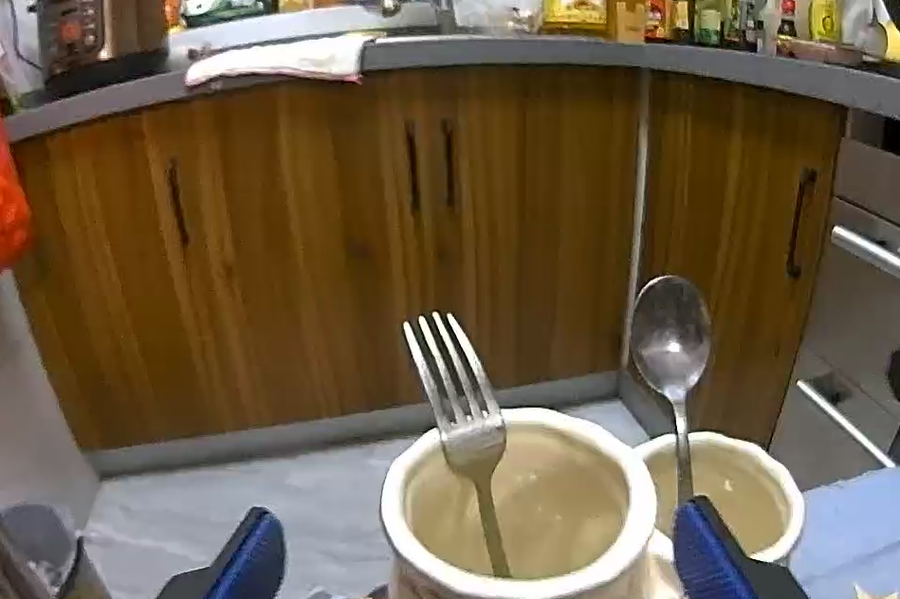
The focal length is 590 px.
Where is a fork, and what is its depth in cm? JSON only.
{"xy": [468, 414], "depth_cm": 20.3}
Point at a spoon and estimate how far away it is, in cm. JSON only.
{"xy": [668, 329], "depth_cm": 24.1}
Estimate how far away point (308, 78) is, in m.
0.816
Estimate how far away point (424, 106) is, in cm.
89.3
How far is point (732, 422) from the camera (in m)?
0.900
